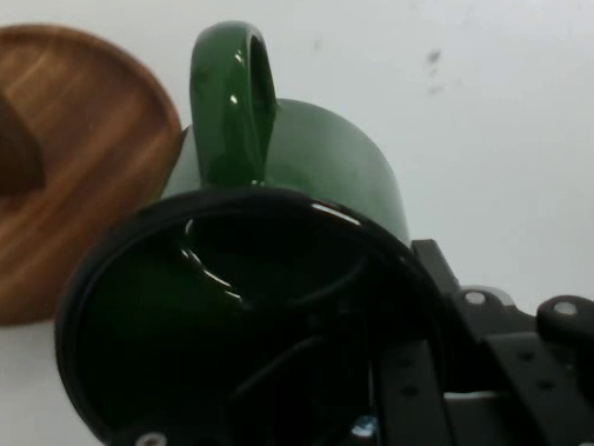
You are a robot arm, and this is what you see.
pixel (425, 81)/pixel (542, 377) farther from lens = Pixel (425, 81)
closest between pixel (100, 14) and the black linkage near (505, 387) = The black linkage near (505, 387)
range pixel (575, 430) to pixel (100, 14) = 13 in
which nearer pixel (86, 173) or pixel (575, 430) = Pixel (575, 430)
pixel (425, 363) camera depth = 5 in
